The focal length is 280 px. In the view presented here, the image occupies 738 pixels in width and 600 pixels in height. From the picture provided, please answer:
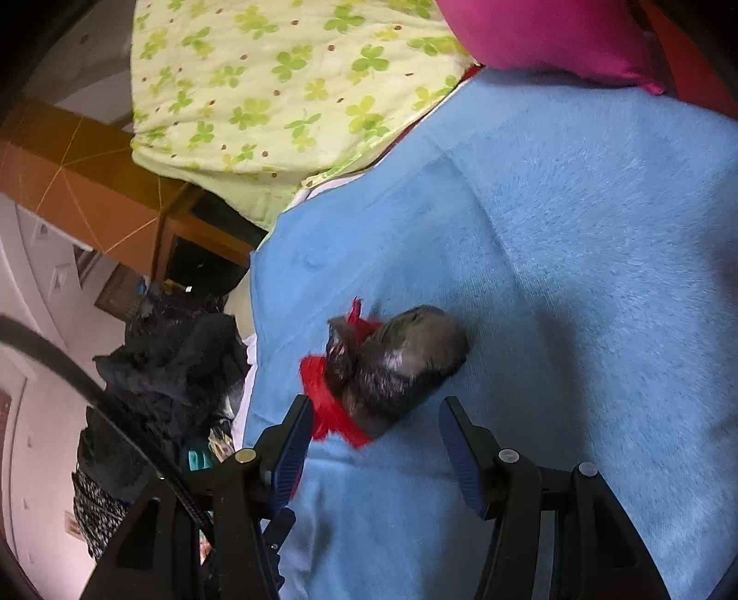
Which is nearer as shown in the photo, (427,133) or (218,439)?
(427,133)

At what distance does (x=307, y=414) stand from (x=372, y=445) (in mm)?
119

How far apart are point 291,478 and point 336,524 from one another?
17.7 cm

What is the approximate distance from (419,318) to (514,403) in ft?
0.228

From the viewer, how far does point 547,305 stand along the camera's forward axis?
0.437ft

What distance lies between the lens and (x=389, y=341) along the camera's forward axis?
0.494 feet

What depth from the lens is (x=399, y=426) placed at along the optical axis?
193mm

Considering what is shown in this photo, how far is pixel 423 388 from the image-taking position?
157mm

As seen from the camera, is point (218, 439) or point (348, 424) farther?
point (218, 439)

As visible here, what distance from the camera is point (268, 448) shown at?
0.083 metres

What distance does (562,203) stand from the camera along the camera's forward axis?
14.1 cm

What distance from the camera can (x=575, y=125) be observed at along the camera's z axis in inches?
5.56

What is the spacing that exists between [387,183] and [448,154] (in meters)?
0.134

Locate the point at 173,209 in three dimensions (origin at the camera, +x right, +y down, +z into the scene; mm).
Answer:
(-662, -383, 705)

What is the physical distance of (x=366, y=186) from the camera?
460 millimetres

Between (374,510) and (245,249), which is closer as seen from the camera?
(374,510)

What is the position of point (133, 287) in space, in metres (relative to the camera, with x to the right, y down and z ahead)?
(-3.651, -0.578, 3.130)

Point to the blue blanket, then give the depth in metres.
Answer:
(576,254), 0.126 metres
